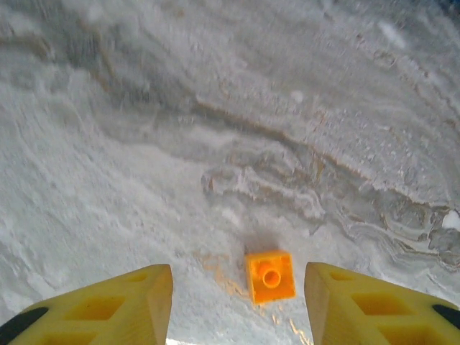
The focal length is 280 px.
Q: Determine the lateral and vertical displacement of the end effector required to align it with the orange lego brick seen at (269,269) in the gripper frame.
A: right 2.3cm; down 7.7cm
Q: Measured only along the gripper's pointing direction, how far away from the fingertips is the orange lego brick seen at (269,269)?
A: approximately 8.4cm
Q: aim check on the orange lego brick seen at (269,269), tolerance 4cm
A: no
